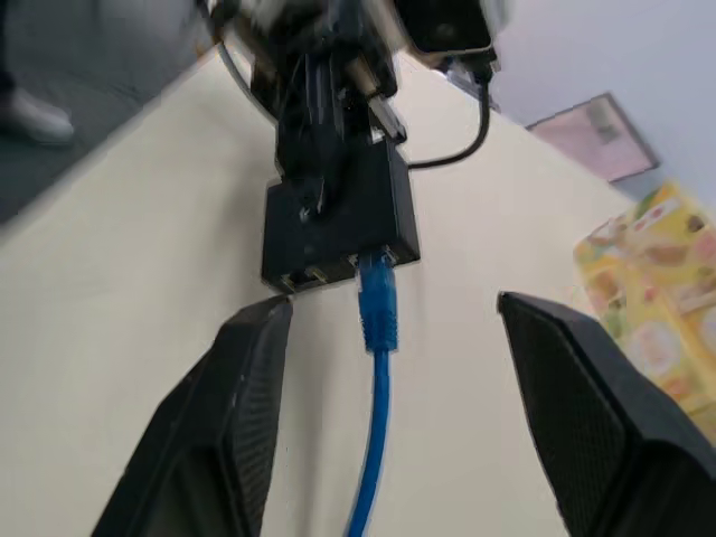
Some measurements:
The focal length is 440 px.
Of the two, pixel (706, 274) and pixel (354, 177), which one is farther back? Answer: pixel (706, 274)
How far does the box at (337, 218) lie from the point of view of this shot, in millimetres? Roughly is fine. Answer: approx. 162 mm
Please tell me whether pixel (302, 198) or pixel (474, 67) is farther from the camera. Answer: pixel (474, 67)
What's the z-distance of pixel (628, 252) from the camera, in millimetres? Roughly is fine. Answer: approx. 444 mm
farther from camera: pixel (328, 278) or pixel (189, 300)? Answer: pixel (189, 300)
